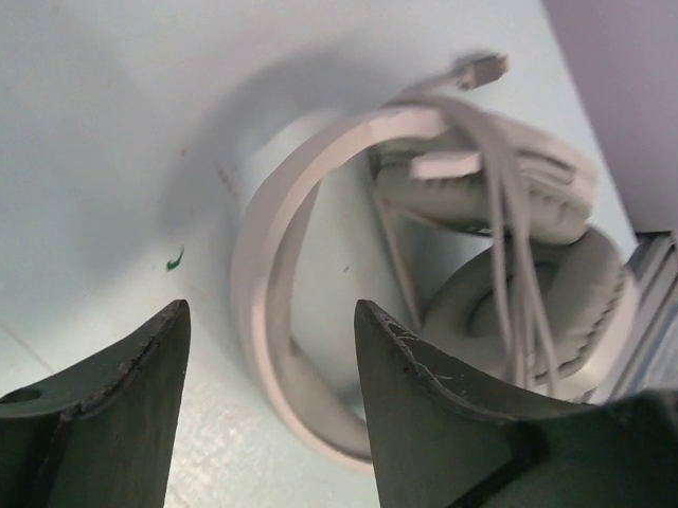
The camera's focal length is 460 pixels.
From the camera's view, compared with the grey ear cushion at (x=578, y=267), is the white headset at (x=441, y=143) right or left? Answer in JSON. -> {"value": "left"}
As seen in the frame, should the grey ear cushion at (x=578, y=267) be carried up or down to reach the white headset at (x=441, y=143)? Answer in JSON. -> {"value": "up"}
